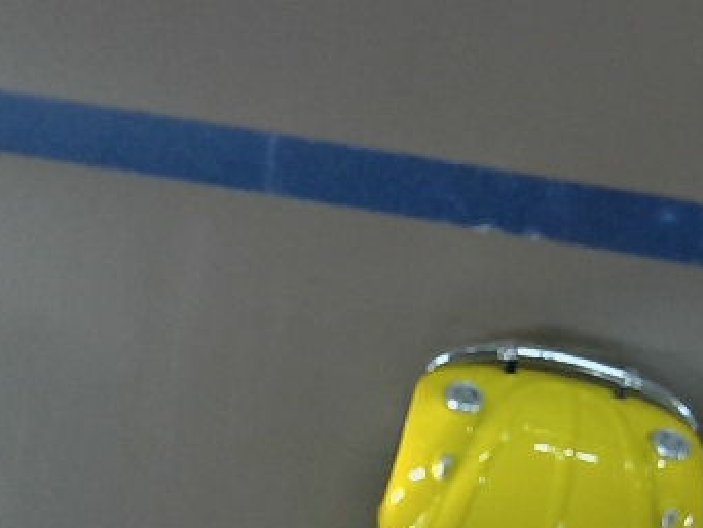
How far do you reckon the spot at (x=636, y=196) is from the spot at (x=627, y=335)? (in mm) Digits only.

23

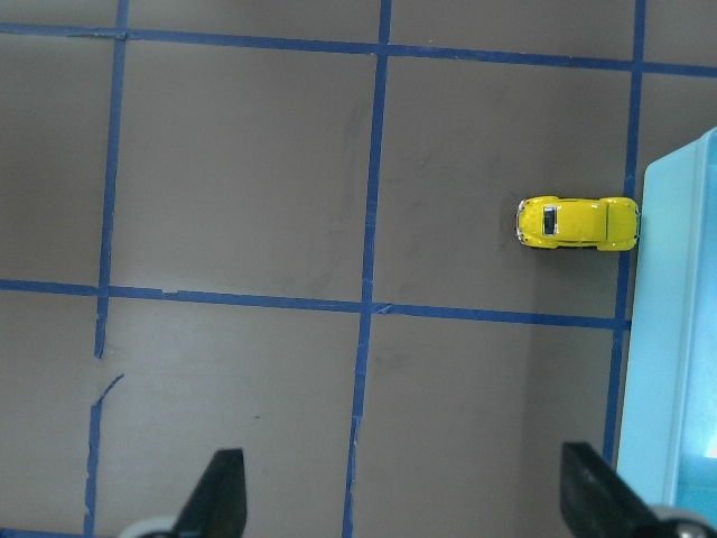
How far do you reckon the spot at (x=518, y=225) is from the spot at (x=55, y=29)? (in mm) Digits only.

467

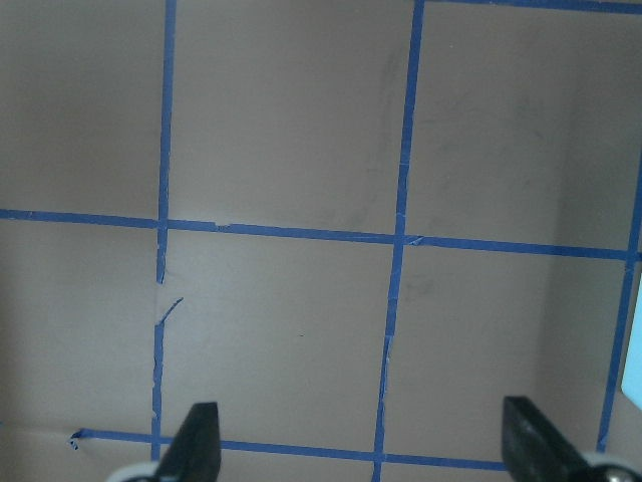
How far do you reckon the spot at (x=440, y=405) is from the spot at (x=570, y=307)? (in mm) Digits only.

171

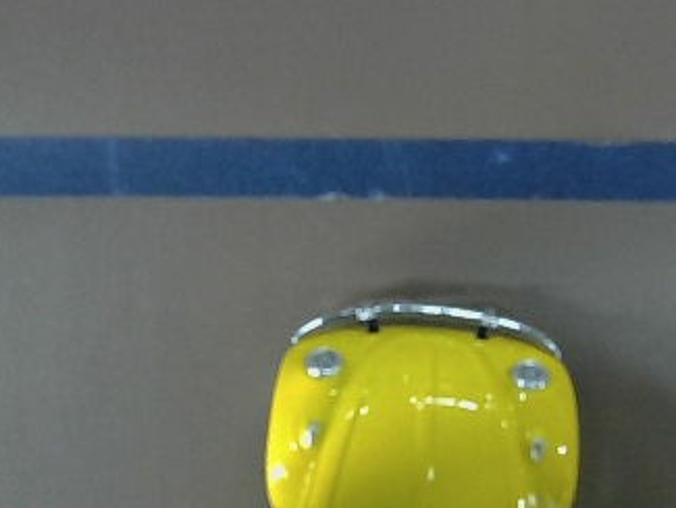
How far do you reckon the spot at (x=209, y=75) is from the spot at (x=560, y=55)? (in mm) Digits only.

59

